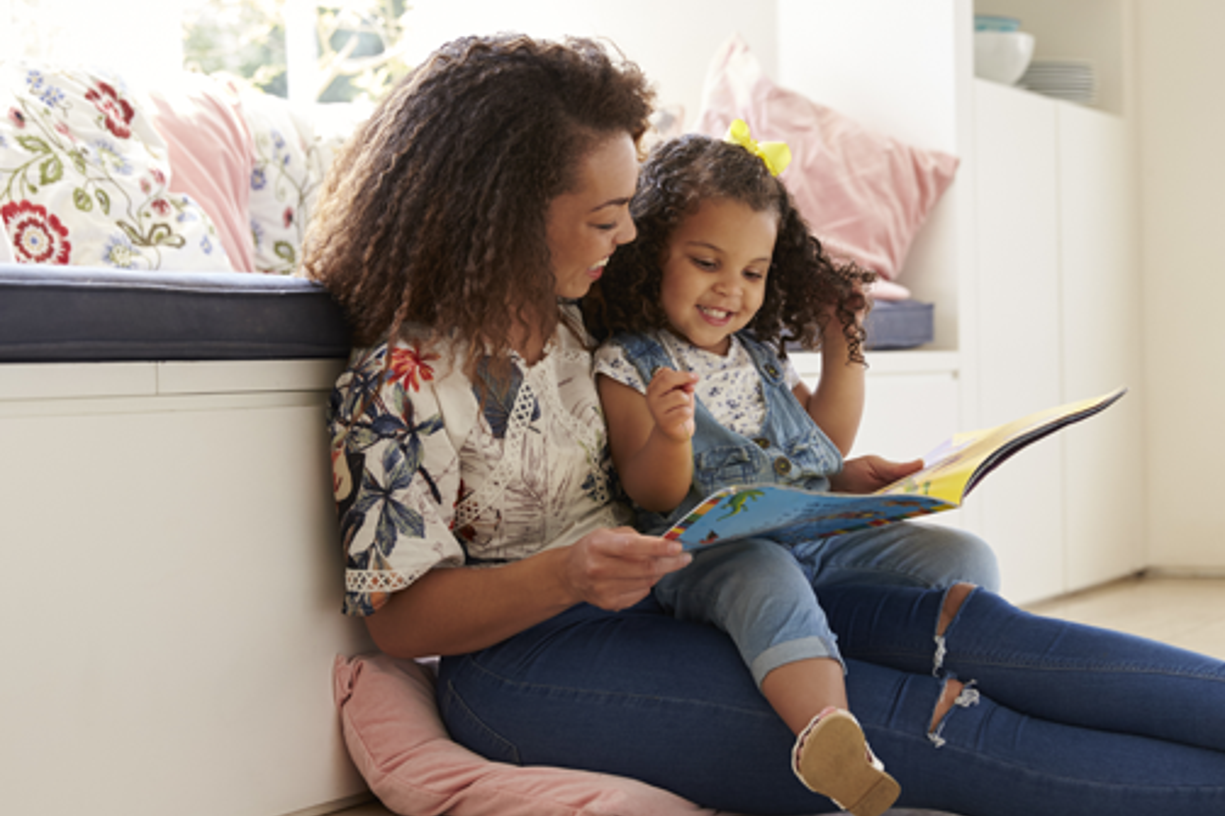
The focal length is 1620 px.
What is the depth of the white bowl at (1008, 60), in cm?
302.3
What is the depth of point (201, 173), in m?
2.17
